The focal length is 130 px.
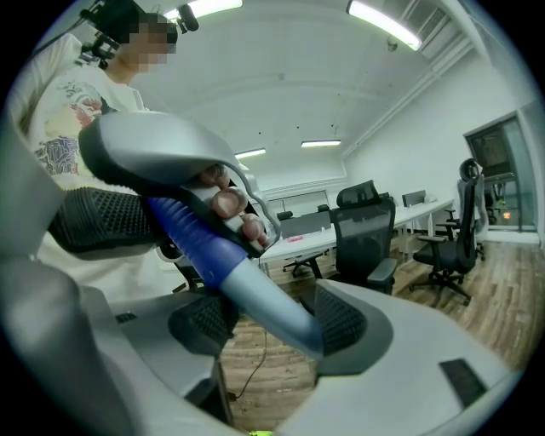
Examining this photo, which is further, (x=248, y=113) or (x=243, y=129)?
(x=243, y=129)

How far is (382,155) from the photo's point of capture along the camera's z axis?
2.845 m

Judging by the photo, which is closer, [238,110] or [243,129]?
[238,110]

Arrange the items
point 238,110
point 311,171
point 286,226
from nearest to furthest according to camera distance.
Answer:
point 286,226 → point 238,110 → point 311,171

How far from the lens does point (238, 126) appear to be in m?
3.052

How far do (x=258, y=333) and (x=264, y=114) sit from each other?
14.101ft

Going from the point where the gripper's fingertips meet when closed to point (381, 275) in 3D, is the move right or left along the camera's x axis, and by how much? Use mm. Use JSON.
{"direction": "right", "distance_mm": 530}

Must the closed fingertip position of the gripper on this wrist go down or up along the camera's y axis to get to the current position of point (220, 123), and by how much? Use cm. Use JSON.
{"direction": "up", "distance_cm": 251.7}

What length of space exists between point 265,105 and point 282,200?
11.219 feet

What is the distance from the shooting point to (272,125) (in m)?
3.266

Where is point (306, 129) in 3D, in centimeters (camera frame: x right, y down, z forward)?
(103.4, -281.3, 353.5)

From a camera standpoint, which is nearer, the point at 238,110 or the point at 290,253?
the point at 290,253

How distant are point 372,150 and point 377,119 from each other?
3.121 feet

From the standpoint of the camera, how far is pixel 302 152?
456.5 cm

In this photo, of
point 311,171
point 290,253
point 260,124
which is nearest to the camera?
point 290,253

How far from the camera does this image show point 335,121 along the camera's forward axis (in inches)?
125.56

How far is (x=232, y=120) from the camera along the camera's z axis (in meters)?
2.779

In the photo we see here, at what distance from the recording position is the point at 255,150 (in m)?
3.370

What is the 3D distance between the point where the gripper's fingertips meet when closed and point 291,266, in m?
3.029

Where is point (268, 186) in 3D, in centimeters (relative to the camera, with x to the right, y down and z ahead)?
(-17.9, -115.8, 473.1)

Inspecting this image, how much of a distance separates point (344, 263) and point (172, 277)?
3.453 m

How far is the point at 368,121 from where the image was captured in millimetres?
2801

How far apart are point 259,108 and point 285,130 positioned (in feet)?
3.997

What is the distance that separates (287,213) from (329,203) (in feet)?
9.233

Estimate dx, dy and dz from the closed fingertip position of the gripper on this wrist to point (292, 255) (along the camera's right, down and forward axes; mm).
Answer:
(192, 318, 1106)

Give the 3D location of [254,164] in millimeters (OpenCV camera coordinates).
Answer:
(-724, -1996, 4601)

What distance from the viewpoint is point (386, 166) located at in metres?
2.831
